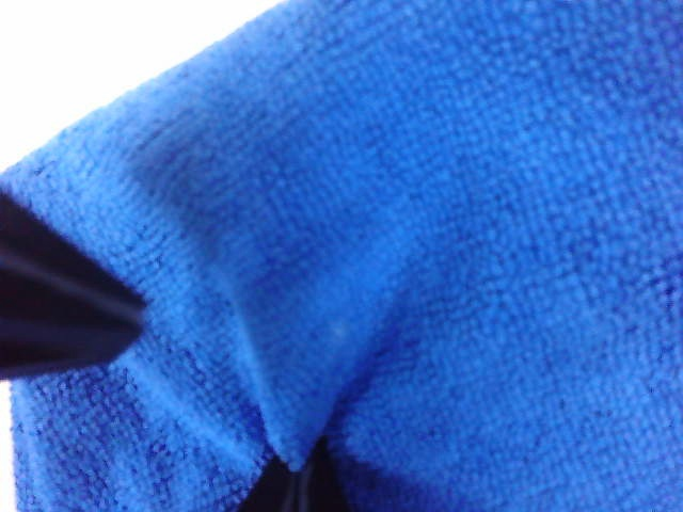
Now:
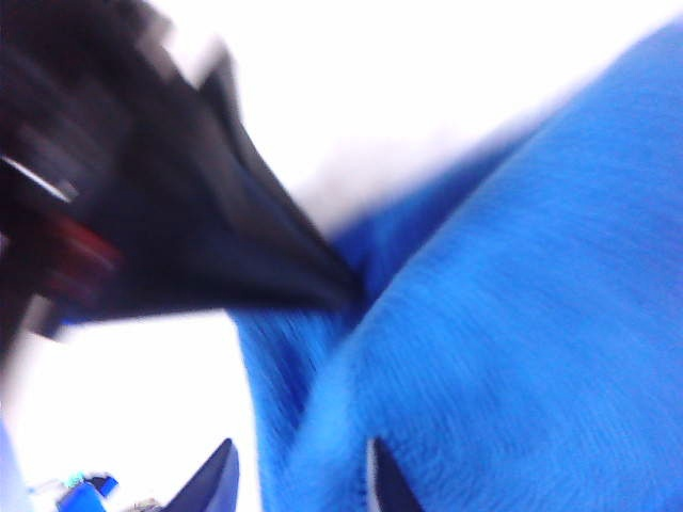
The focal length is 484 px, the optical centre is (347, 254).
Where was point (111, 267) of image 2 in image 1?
moved
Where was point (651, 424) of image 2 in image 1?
out of view
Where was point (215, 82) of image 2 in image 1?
moved
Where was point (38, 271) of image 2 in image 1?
moved
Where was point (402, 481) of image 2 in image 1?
on the gripper
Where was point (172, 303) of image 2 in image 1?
moved
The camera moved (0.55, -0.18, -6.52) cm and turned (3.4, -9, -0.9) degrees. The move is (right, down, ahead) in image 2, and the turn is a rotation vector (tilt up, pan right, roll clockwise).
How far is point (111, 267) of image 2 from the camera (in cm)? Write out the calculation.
Same point in image 1: it moved, so can't triangulate
Estimated depth ≈ 10.3 cm
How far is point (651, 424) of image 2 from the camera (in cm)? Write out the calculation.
Same point in image 1: out of view, so can't triangulate
Estimated depth ≈ 13.4 cm
